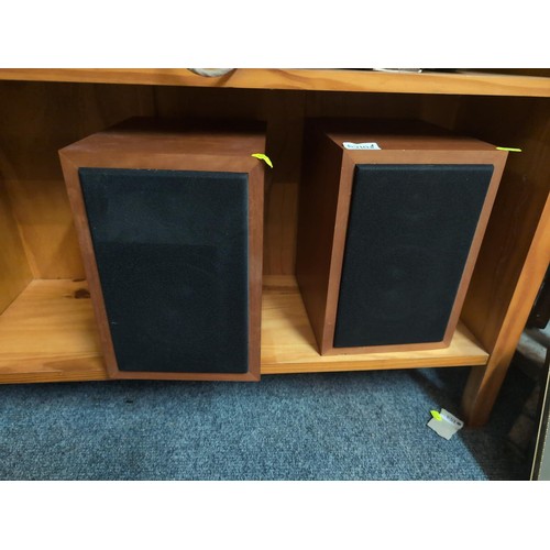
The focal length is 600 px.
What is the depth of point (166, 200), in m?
0.711
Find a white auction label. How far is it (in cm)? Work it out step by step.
Position in the image: (361, 145)
Opposite edges: (342, 144), (380, 149)
Span in pixels = √((380 - 342)² + (149 - 144)²) = 38 px
Real span ≈ 4.7 cm
Distance = focal length · real span / span in pixels = 600 · 4.7 / 38 = 74.2 cm
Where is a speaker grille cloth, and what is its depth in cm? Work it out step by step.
Position in the image: (172, 265)
Opposite edges: (147, 171), (200, 371)
Span in pixels = √((200 - 147)² + (371 - 171)²) = 207 px
Real span ≈ 26.1 cm
Distance = focal length · real span / span in pixels = 600 · 26.1 / 207 = 75.7 cm
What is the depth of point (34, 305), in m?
0.985
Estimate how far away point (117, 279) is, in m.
0.761
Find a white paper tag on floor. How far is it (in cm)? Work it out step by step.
Position in the image: (444, 424)
Opposite edges: (431, 418), (459, 429)
Span in pixels = √((459 - 431)² + (429 - 418)²) = 30 px
Real span ≈ 4.6 cm
Distance = focal length · real span / span in pixels = 600 · 4.6 / 30 = 92.0 cm
